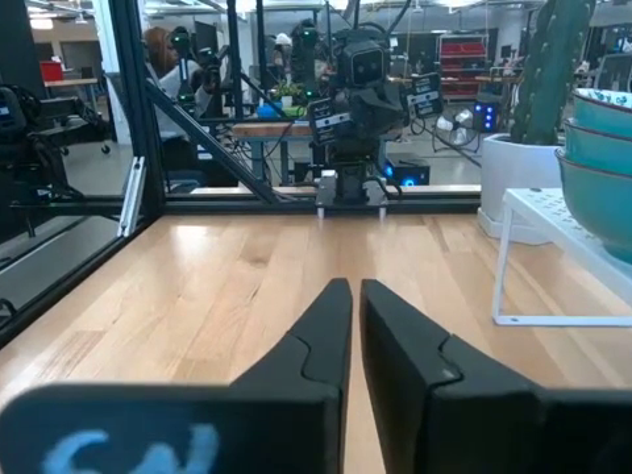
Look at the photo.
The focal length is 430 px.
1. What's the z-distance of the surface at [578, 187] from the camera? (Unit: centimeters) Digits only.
24.9
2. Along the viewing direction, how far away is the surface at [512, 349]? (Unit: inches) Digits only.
16.9
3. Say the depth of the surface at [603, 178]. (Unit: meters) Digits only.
0.228
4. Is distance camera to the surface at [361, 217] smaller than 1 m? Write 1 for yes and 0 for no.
1
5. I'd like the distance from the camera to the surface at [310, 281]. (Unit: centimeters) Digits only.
58.1
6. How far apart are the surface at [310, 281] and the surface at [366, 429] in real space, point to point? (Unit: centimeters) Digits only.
26.9
